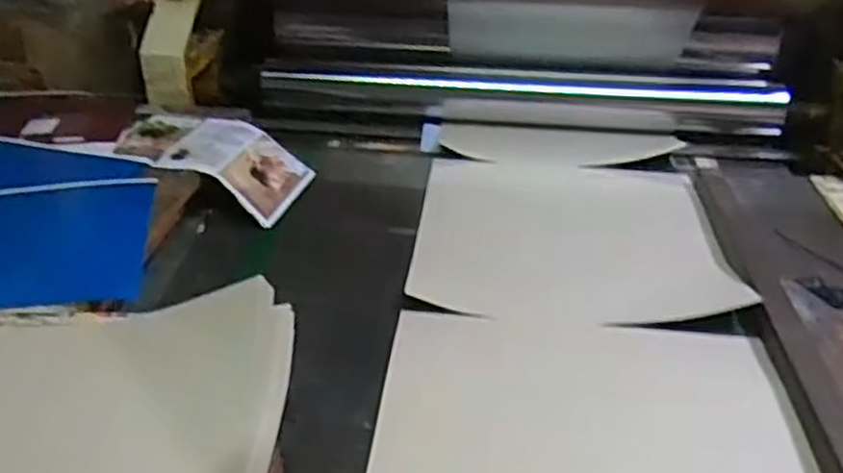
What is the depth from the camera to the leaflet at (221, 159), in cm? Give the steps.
Opposite edges: (140, 118), (298, 197)
Actual span across the line of sight ≈ 28.8 cm
Apparent span = √((298 − 140)² + (197 − 118)²) = 177 px
Focal length ≈ 730 px
Depth = focal length × actual span / apparent span = 730 × 28.8 / 177 = 118.8 cm
